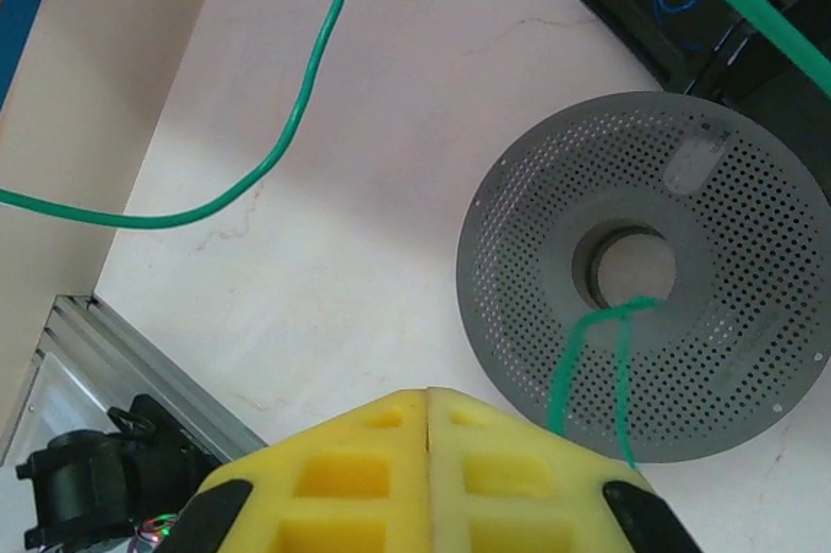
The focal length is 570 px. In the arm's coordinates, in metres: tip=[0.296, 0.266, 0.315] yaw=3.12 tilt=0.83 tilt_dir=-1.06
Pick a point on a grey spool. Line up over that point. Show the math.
Grey spool: at (681, 168)
Spot straight below the gripper: (647, 368)
Gap right in the image ≈ 0.026 m
Gap up in the image ≈ 0.104 m
Image right, in the arm's axes = (cos(yaw), sin(yaw)) = (cos(3.12), sin(3.12)) = (-1.000, 0.022)
Image up, in the arm's axes = (-sin(yaw), cos(yaw)) = (-0.022, -1.000)
Move = gap right · image right + gap up · image up = 0.026 · (-1.000, 0.022) + 0.104 · (-0.022, -1.000) = (-0.028, -0.103) m
New position = tip + move = (0.296, 0.266) + (-0.028, -0.103) = (0.268, 0.163) m
Distance to move = √((-0.028)² + (-0.103)²) = 0.107 m
Lined up already (within 0.02 m)? 0.107 ≥ 0.02, so no
